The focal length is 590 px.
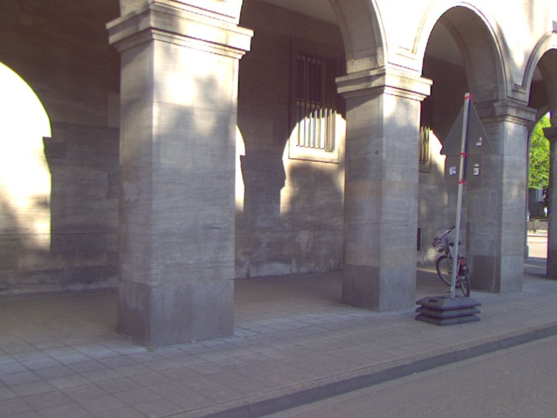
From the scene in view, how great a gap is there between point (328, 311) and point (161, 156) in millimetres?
3510

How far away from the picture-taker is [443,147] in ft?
28.0

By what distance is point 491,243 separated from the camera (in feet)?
36.7

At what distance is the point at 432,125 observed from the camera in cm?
1549

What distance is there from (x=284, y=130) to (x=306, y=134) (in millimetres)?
940

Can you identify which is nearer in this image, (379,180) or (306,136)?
(379,180)

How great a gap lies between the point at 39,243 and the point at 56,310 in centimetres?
165

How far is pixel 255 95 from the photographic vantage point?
11400 millimetres

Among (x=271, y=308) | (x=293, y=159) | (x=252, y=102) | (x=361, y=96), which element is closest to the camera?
(x=271, y=308)

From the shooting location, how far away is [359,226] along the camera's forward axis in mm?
8806

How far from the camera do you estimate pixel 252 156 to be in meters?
11.3

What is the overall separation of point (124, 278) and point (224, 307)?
80.6 inches

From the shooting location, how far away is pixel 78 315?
7.07 m

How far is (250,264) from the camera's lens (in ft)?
37.3

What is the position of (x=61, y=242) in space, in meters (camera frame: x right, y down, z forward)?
(-3.28, 0.48, 8.73)

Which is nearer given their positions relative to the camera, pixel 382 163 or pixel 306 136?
pixel 382 163

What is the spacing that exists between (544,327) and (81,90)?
7.38m

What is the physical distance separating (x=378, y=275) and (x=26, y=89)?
5.70 m

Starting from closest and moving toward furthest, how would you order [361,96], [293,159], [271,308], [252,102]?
1. [271,308]
2. [361,96]
3. [252,102]
4. [293,159]

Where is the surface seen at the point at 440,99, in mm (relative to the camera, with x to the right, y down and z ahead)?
(4204, -2744, 15800)

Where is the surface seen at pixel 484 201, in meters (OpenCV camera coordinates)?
(3.81, -0.13, 11.29)

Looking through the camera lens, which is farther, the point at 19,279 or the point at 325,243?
the point at 325,243

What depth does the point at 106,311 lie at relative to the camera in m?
7.33
